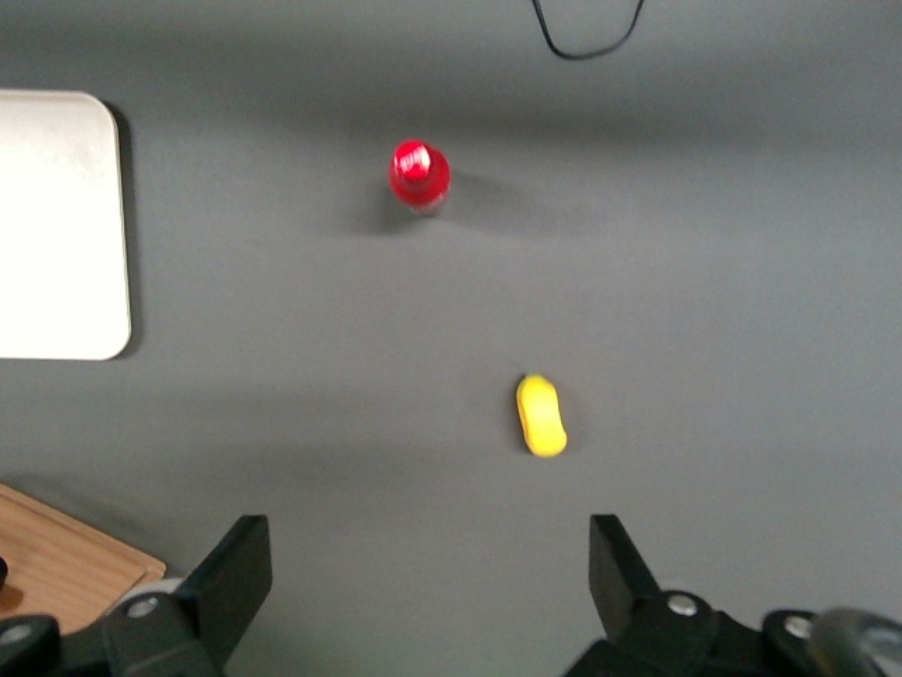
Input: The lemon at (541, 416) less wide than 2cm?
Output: Nope
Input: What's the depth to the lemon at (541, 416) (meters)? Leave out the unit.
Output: 0.540
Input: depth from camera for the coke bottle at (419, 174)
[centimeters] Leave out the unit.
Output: 38.0
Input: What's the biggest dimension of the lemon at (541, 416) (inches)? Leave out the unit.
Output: 3.4
